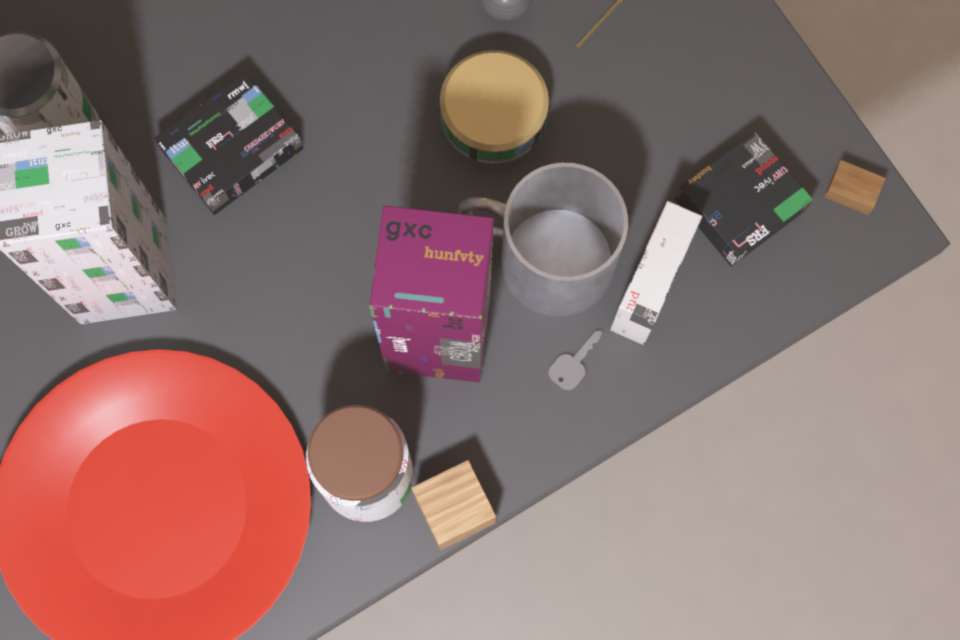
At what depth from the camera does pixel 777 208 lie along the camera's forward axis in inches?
43.29

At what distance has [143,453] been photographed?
1076 mm

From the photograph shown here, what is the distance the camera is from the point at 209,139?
111.2cm

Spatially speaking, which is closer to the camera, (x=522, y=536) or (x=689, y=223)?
(x=689, y=223)

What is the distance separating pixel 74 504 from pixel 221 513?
0.360 feet

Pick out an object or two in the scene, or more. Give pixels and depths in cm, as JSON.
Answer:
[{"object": "key", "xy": [572, 366], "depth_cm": 109.5}, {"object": "box", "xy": [229, 143], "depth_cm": 111.1}]

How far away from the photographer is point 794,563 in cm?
185.1

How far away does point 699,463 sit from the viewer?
1.882 metres

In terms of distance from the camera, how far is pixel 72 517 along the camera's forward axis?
1064 millimetres

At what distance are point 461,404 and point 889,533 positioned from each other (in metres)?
0.968

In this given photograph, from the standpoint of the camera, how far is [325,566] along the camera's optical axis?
3.478 ft

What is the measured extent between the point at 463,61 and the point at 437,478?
331 millimetres

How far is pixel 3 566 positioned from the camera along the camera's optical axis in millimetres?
1037

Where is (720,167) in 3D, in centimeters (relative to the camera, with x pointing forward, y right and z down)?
(110.8, 18.6, -11.8)

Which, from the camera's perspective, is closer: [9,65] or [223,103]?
[9,65]

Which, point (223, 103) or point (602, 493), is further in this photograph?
point (602, 493)

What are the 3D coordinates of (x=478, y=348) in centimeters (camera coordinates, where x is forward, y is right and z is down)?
(98.4, -0.1, 2.0)

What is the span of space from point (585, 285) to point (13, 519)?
452 millimetres
